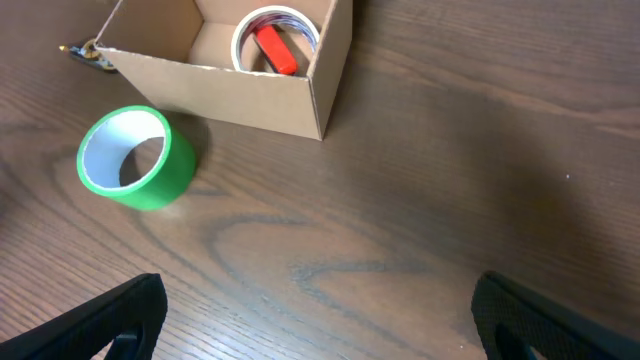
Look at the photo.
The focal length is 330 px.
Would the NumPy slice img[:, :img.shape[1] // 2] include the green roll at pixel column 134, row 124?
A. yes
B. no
A. yes

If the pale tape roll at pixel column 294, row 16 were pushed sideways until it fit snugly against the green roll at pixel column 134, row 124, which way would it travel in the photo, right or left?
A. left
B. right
A. left

